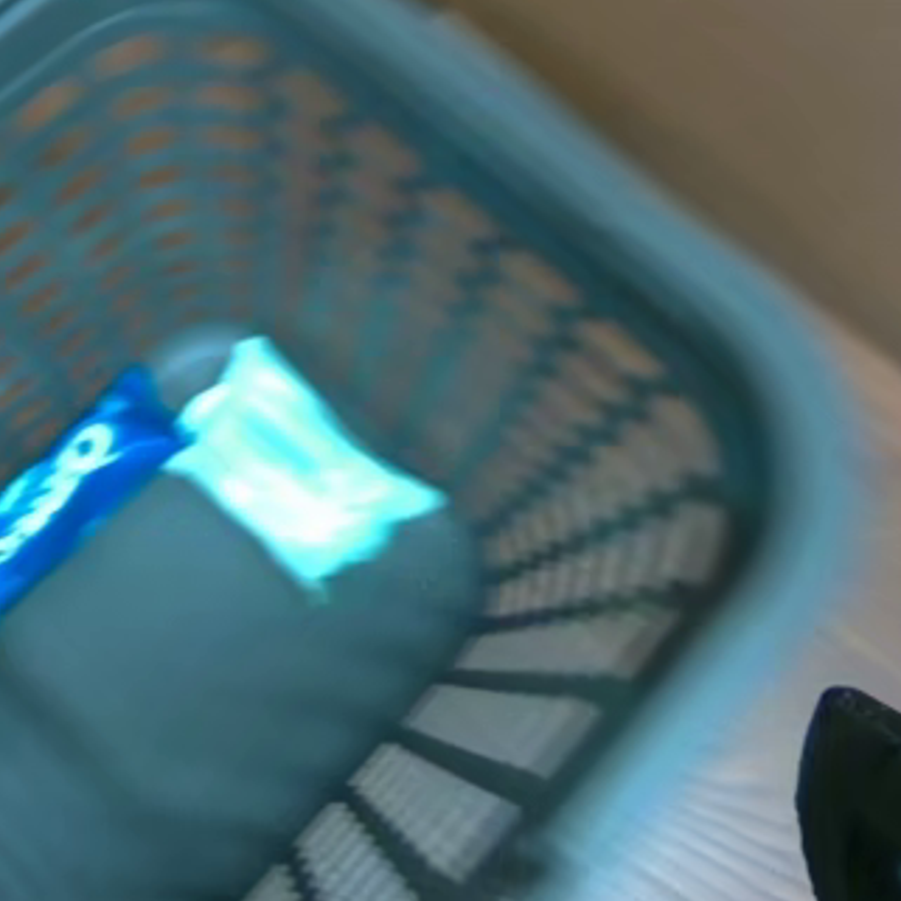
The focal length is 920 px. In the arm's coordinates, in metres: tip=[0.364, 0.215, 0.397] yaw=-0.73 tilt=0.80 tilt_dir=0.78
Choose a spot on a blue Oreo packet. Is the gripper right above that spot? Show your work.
Blue Oreo packet: at (60, 498)
Spot straight below the gripper: (271, 739)
Error right in the picture ≈ -0.109 m
Error up in the picture ≈ 0.112 m
Picture right, in the arm's axes = (cos(yaw), sin(yaw)) = (cos(-0.73), sin(-0.73)) = (0.745, -0.667)
Picture up, in the arm's axes = (-sin(yaw), cos(yaw)) = (0.667, 0.745)
Move = error right × picture right + error up × picture up = -0.109 × (0.745, -0.667) + 0.112 × (0.667, 0.745) = (-0.007, 0.156) m
New position = tip + move = (0.364, 0.215) + (-0.007, 0.156) = (0.357, 0.371) m
Length of the move = √((-0.007)² + 0.156²) = 0.156 m
Lined up (within 0.02 m)? 0.156 ≥ 0.02, so no
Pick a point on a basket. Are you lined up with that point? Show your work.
Basket: at (172, 147)
Spot straight below the gripper: (271, 739)
Error right in the picture ≈ -0.052 m
Error up in the picture ≈ 0.237 m
Picture right, in the arm's axes = (cos(yaw), sin(yaw)) = (cos(-0.73), sin(-0.73)) = (0.745, -0.667)
Picture up, in the arm's axes = (-sin(yaw), cos(yaw)) = (0.667, 0.745)
Move = error right × picture right + error up × picture up = -0.052 × (0.745, -0.667) + 0.237 × (0.667, 0.745) = (0.119, 0.211) m
New position = tip + move = (0.364, 0.215) + (0.119, 0.211) = (0.483, 0.426) m
Length of the move = √(0.119² + 0.211²) = 0.242 m
Lined up (within 0.02 m)? 0.242 ≥ 0.02, so no
